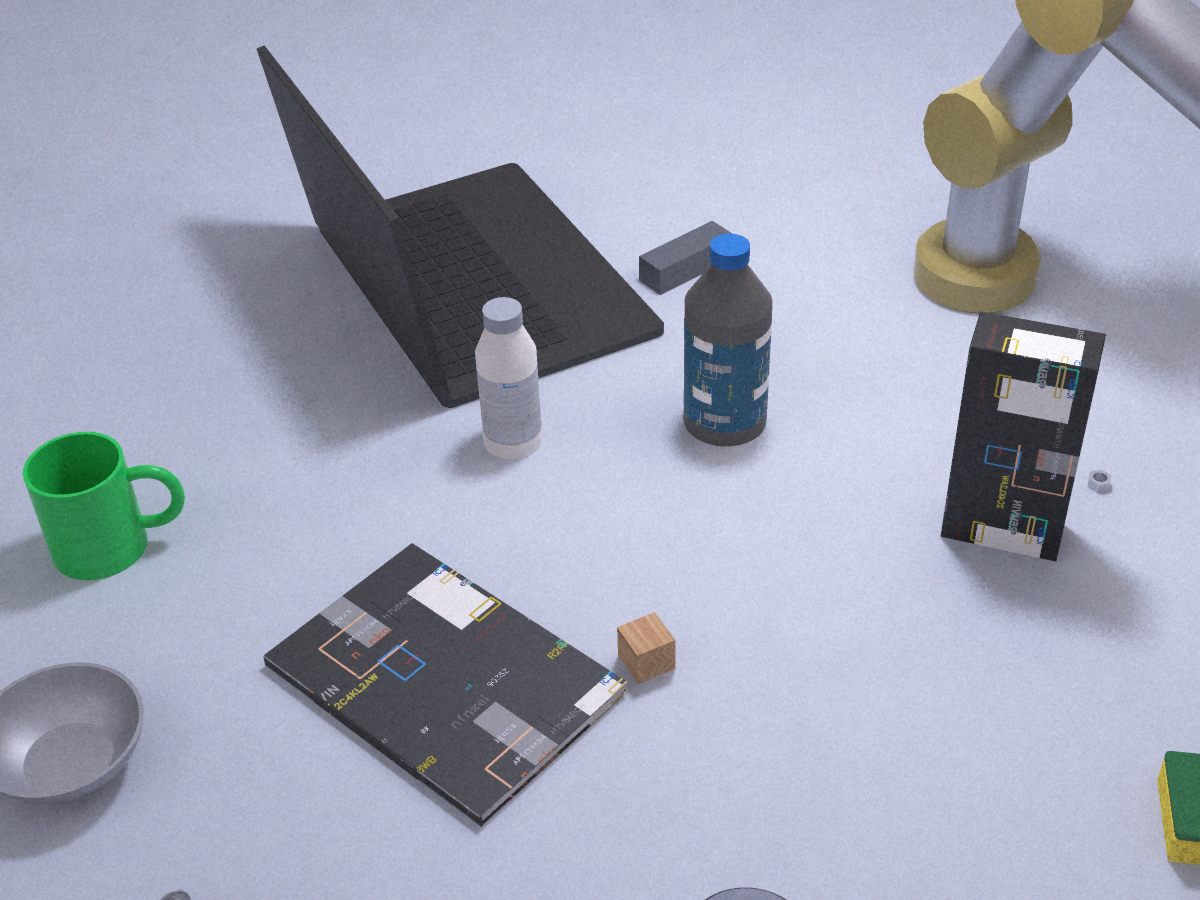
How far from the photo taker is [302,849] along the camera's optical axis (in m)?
1.044

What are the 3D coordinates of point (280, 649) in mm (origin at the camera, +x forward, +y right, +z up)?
(1157, -226, -141)

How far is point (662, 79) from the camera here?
1772 millimetres

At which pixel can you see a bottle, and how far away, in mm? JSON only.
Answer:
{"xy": [508, 382], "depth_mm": 1265}

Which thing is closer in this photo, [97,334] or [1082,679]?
[1082,679]

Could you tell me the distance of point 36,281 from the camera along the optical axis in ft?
4.995

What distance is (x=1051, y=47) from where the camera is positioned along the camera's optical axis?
1.234 meters

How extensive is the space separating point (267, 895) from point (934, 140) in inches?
31.93

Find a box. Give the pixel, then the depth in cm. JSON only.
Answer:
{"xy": [1020, 433], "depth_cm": 114.9}

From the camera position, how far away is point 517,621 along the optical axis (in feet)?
3.842

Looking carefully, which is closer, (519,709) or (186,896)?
(186,896)

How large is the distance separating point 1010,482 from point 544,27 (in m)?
0.927

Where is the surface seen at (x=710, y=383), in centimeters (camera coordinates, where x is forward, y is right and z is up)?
(128.3, 8.6, 5.2)

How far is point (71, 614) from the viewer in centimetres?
120.4

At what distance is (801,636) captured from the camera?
1.167 meters

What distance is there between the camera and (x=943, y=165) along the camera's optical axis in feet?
4.543

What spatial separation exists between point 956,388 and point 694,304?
260 mm

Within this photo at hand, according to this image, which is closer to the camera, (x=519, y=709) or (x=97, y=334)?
(x=519, y=709)

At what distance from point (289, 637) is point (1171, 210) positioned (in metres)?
0.930
